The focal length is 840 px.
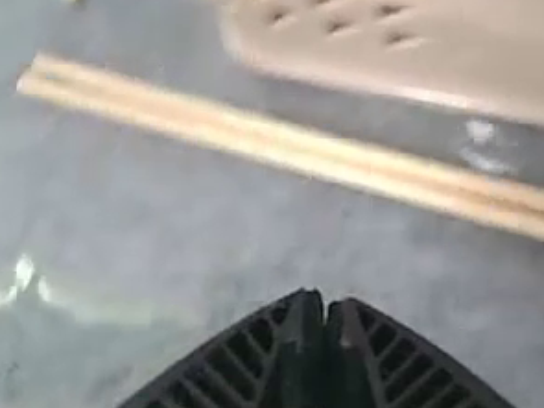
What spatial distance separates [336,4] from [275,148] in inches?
2.22

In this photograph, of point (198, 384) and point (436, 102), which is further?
point (436, 102)

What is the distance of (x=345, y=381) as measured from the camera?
0.121m

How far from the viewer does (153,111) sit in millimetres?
245

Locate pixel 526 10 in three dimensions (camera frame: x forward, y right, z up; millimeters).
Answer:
(160, 50, 38)

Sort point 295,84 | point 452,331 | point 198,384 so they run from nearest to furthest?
1. point 198,384
2. point 452,331
3. point 295,84

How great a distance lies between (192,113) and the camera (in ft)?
0.786

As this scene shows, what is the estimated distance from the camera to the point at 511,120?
21.8cm

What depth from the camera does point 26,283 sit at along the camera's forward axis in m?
0.247

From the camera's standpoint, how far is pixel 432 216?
21.9cm

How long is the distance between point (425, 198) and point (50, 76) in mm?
118

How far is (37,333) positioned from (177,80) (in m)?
0.081

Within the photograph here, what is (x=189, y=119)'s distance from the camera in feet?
0.790

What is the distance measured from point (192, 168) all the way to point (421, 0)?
93mm

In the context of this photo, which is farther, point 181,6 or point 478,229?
point 181,6

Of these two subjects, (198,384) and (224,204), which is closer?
(198,384)

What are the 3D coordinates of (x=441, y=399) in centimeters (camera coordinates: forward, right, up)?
(10.5, 2.1, -2.5)

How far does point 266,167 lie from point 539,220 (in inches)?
2.99

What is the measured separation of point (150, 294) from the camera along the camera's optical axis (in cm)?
23.6

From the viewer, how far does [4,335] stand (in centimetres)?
24.5

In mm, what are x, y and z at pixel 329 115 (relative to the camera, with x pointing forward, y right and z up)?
(233, 16, 25)

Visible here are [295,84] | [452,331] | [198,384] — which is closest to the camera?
[198,384]
